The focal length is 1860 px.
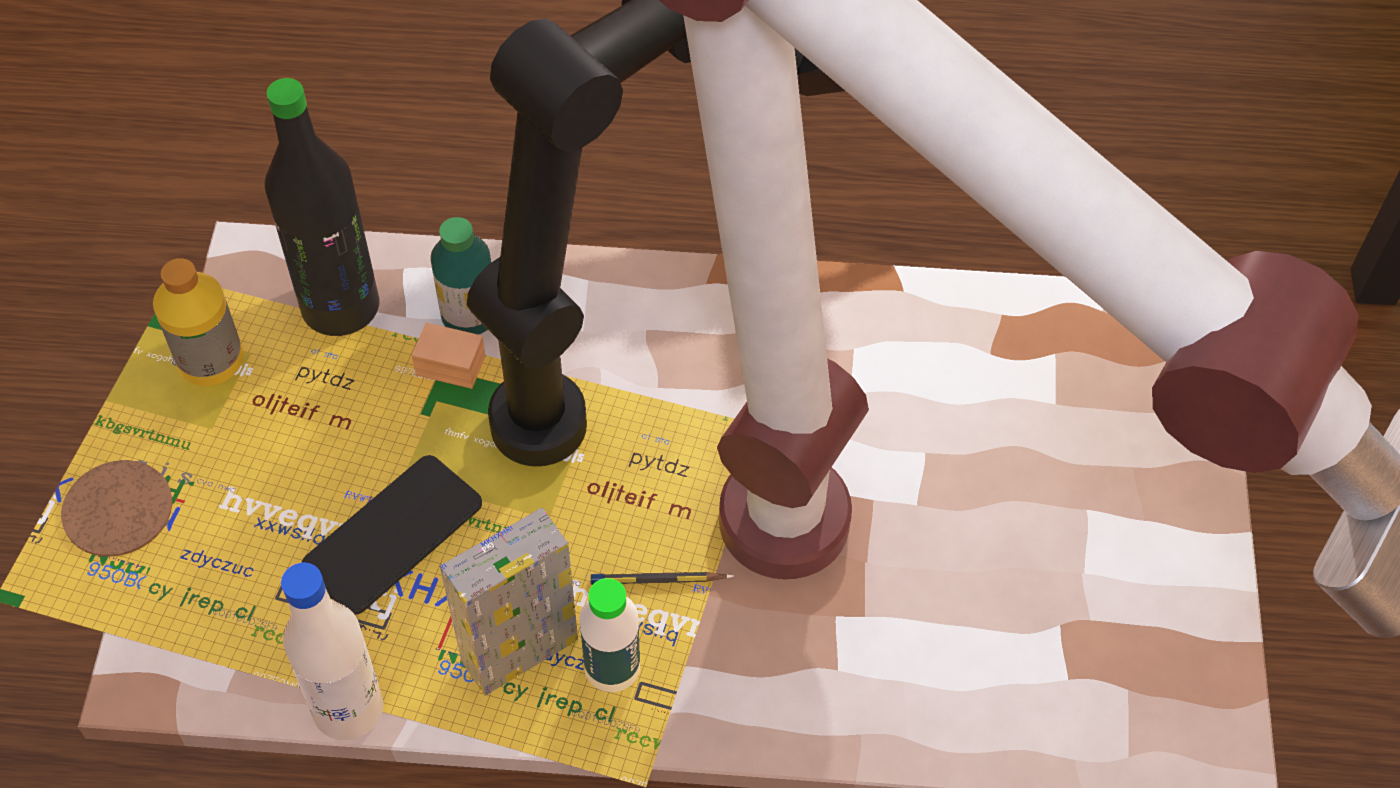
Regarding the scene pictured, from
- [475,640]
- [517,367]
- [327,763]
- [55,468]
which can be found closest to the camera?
[475,640]

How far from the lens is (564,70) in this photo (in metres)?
1.346

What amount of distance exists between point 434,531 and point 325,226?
286 mm

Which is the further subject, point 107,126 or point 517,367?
point 107,126

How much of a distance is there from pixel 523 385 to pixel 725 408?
21.5 cm

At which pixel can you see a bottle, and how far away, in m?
(458, 273), 1.700 m

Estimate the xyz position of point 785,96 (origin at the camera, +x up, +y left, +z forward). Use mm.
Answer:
(194, -56, 1210)

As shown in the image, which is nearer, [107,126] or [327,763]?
[327,763]

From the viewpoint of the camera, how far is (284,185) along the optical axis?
160.8 centimetres

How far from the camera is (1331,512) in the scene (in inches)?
93.39

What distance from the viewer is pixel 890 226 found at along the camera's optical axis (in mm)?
2617

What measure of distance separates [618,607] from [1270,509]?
47.21 inches

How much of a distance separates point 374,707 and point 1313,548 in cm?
131.8

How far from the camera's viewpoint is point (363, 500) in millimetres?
1678

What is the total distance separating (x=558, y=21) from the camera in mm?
2826

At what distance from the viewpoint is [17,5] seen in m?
2.833

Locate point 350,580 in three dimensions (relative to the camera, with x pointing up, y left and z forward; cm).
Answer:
(-16.3, 30.5, 162.5)

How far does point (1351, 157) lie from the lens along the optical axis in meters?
2.695
